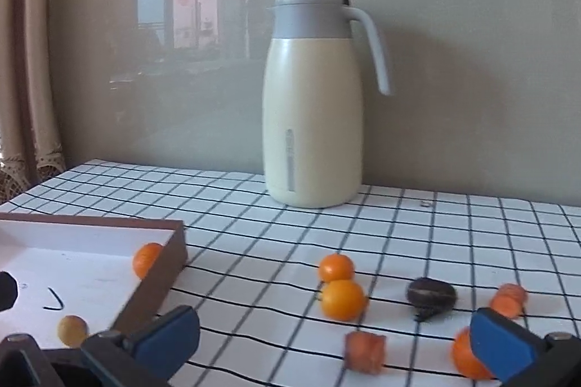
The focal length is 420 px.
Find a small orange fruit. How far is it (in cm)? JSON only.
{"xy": [344, 300], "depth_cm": 32.8}
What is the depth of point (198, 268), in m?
0.411
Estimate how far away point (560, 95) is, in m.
0.519
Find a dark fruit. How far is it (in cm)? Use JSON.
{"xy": [432, 297], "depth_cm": 32.9}
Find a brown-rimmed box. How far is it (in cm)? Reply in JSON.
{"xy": [72, 264], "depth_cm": 39.2}
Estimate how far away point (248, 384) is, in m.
0.273
